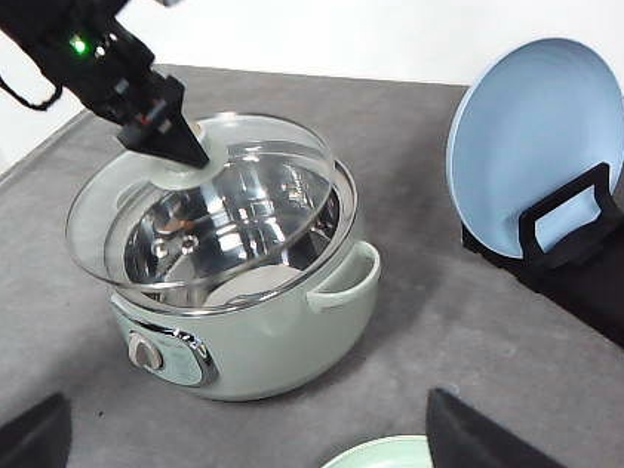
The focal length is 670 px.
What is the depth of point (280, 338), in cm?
54.4
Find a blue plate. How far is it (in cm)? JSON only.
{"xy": [543, 117], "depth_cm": 63.1}
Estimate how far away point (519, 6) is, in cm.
81.7
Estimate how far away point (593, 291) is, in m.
0.604
